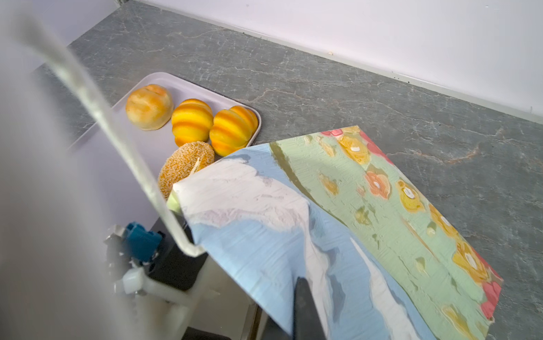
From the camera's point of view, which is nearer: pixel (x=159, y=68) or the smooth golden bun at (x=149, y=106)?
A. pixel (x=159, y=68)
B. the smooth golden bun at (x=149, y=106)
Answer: B. the smooth golden bun at (x=149, y=106)
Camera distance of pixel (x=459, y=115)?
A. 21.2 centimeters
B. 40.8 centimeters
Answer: B. 40.8 centimeters
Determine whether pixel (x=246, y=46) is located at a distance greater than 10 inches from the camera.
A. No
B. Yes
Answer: B. Yes
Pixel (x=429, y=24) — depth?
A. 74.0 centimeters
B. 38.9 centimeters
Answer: B. 38.9 centimeters
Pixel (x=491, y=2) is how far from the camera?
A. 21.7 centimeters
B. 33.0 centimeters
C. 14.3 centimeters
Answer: B. 33.0 centimeters
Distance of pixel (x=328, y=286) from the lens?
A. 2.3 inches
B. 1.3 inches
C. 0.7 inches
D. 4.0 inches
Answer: D. 4.0 inches
